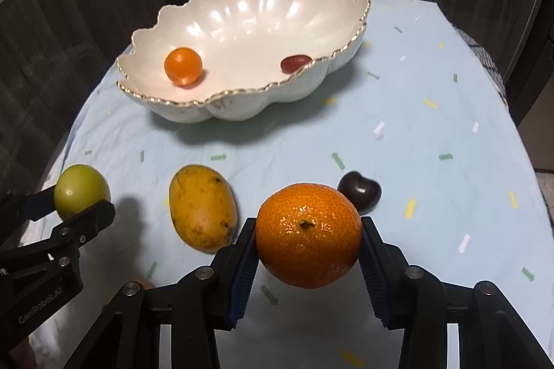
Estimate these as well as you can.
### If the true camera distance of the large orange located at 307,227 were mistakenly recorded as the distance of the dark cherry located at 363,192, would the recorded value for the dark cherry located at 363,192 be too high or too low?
too low

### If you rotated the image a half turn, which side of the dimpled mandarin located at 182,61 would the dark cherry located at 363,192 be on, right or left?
left

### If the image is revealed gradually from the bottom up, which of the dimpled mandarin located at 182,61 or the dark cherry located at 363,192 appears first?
the dark cherry

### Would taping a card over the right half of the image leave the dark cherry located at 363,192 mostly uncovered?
no

